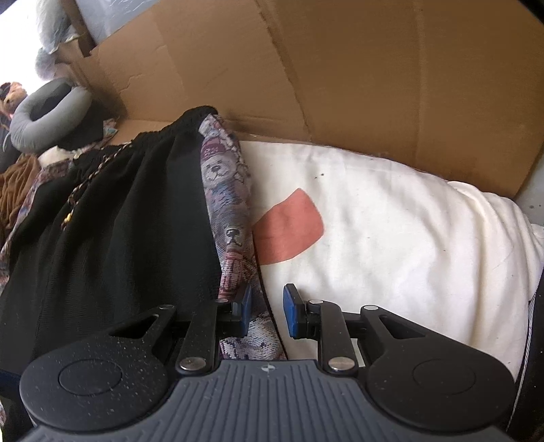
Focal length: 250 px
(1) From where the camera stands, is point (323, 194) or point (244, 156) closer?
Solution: Point (323, 194) is in front.
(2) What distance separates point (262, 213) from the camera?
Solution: That's 19.3 cm.
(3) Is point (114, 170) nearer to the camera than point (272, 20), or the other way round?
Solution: I'd say point (272, 20).
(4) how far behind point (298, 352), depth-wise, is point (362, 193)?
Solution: 5.4 cm more distance.
